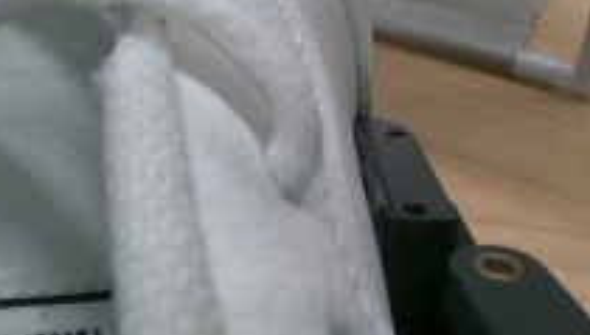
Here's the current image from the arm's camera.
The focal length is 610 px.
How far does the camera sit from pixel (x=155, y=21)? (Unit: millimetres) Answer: approx. 75 millimetres
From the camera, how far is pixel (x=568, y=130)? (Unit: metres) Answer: approx. 0.245 metres
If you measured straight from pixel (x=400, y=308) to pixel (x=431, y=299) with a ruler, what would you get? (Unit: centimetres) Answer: approx. 0.4 centimetres
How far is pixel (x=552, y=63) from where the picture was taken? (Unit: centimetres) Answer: approx. 25.3 centimetres
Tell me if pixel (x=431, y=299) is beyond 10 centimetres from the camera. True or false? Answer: false
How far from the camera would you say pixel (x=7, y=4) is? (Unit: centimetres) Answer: approx. 7.7 centimetres
